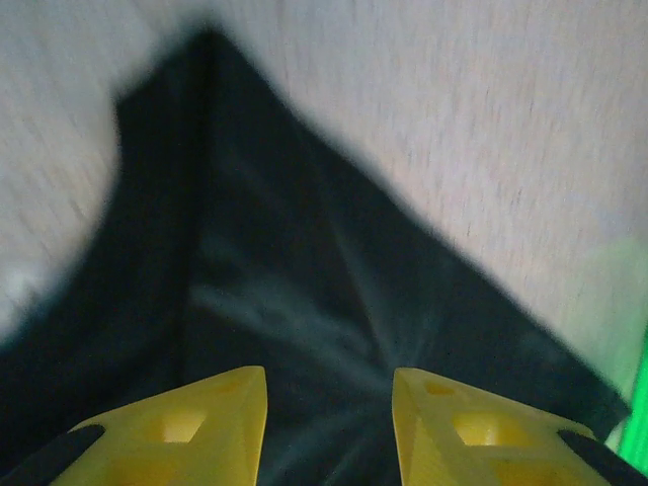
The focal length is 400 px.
What distance separates pixel (73, 207) from the camera? I need it in millimetres. Number only.
141
Let me know the depth of pixel (588, 151). I need it in millimetres. Number only.
332
depth of pixel (216, 149)
I need it in millimetres. Number only.
163
Could you estimate how far pixel (469, 23) is from the camera? I need it in millimetres. Number only.
223
What depth does the camera see pixel (551, 258) at? I need it in millimetres. Number only.
341
What's the range from the camera to pixel (3, 366)? I need it in millimetres. Number only.
142
What's the range from the camera to pixel (270, 318)? I need it in millimetres. Number only.
197
